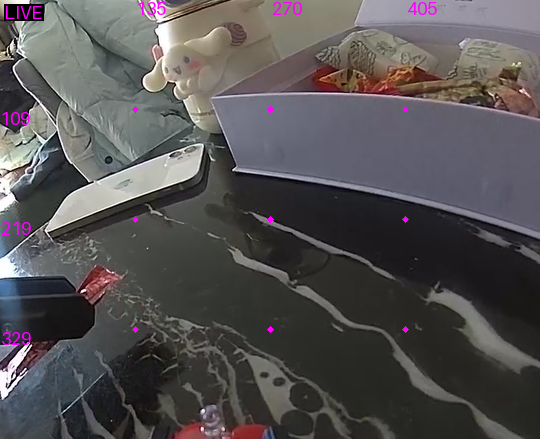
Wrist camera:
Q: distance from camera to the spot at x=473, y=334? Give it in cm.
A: 13.8
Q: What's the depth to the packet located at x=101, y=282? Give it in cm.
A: 23.3
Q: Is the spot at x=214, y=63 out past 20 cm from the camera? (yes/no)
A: Yes
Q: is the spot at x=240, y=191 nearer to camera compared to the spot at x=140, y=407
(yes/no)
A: No
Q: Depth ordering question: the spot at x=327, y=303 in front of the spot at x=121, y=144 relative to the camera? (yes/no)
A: Yes
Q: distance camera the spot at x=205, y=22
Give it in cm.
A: 29.9
